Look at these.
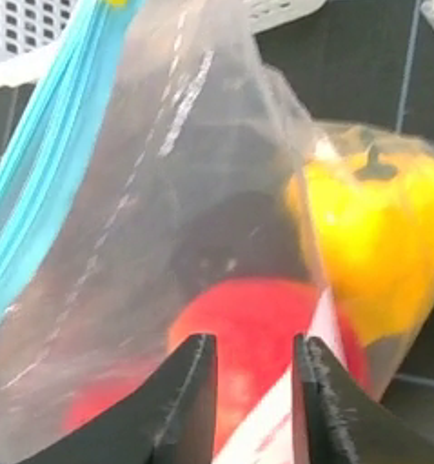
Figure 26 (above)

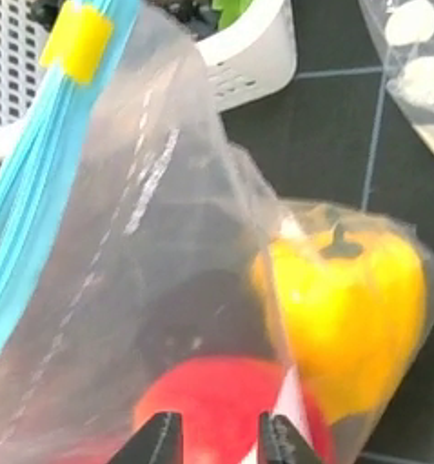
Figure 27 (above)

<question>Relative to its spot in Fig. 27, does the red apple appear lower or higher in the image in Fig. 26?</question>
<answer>higher</answer>
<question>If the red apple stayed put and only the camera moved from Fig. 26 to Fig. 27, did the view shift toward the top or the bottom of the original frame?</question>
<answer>the top</answer>
